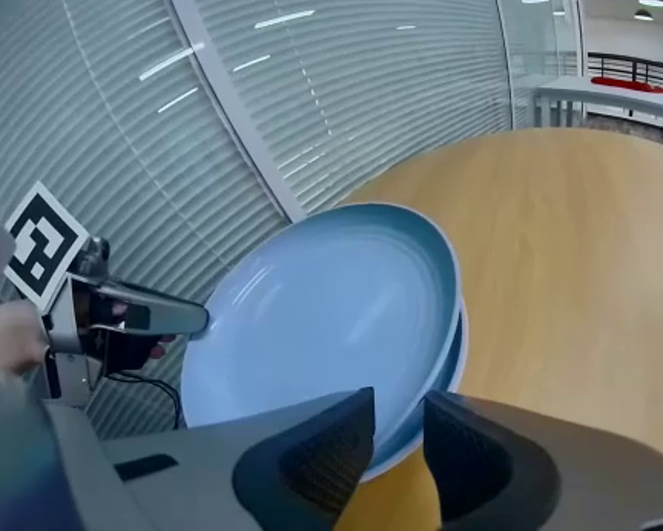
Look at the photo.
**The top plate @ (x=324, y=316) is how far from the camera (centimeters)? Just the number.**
18.8

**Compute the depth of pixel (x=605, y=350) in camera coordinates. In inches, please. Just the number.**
3.8

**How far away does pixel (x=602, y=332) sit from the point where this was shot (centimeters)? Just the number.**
10.5

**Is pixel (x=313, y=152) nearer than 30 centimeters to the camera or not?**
No

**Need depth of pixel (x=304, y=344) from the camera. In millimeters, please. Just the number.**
183

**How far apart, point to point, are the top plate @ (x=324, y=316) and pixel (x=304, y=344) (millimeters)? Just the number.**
27

